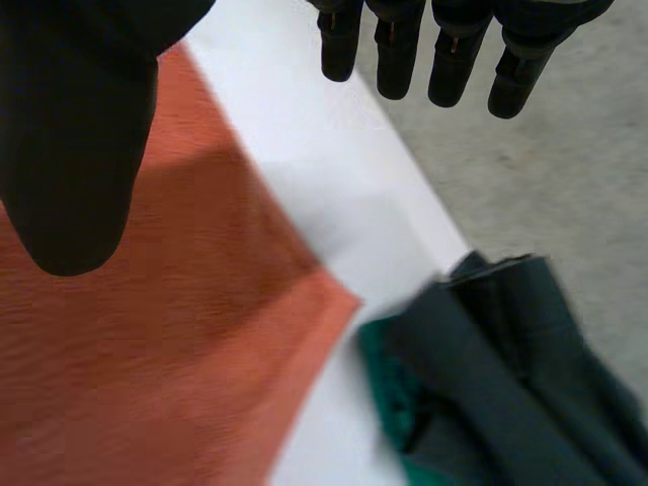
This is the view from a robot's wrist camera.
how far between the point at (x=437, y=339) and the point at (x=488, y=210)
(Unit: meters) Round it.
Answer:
Around 0.44 meters, point to point.
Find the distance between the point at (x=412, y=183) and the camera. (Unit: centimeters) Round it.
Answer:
54 centimeters.
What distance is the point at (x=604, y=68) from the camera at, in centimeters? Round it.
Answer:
About 48 centimeters from the camera.
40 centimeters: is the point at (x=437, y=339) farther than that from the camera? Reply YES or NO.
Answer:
NO.
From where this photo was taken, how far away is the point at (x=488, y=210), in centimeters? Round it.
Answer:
59 centimeters, roughly.
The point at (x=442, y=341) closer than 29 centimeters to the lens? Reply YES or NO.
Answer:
YES.
